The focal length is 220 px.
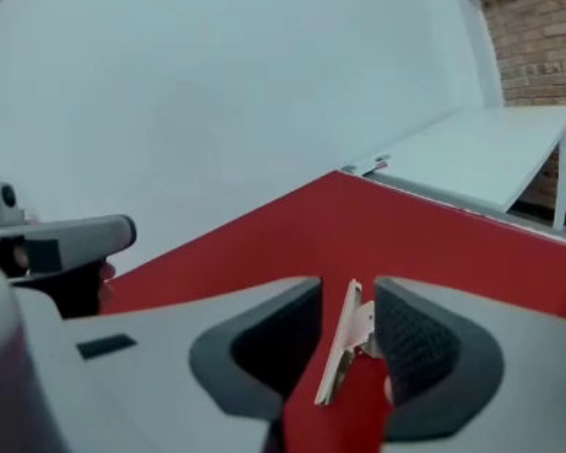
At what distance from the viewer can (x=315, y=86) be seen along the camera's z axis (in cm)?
71.7

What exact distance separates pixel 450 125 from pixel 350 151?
49.1cm

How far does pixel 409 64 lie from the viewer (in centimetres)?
71.6

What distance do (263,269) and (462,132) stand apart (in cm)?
85.2

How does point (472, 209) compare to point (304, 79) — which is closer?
point (472, 209)

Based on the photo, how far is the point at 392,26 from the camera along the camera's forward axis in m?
0.635

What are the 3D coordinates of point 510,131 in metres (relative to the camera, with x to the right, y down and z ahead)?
(0.747, -0.280, 0.428)

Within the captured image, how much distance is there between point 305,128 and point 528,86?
1.221 meters

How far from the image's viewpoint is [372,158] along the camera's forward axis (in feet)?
2.561

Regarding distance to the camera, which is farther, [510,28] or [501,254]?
[510,28]

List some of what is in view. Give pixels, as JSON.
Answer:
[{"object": "clip", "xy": [343, 347]}]

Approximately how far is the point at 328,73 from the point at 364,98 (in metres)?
0.191

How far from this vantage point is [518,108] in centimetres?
51.7

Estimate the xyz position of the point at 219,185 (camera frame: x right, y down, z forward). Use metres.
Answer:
(-0.234, -0.144, 0.810)

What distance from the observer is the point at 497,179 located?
0.328 metres

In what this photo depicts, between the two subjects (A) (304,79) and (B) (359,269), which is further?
(A) (304,79)

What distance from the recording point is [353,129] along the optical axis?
31.73 inches

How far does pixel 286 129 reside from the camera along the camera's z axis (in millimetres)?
769
